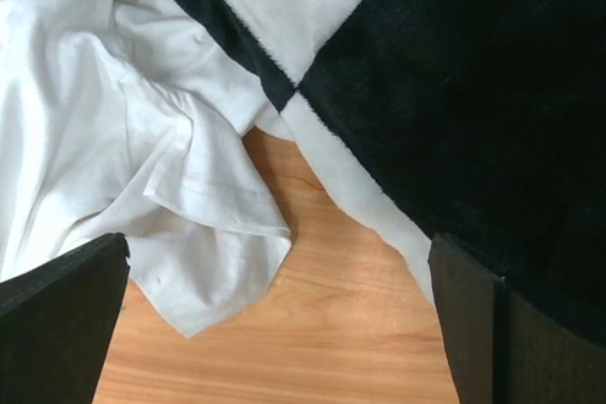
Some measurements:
Q: The white cloth near x=59, y=141 — how far ahead of the fingertips along the approach axis (centimetres)? Answer in JSON.
A: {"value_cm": 10.4}
Q: Sideways, where's the white cloth near x=59, y=141 compared to the fingertips (centimetres)? Answer in JSON. Use signs: + is left.
A: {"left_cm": 11.5}
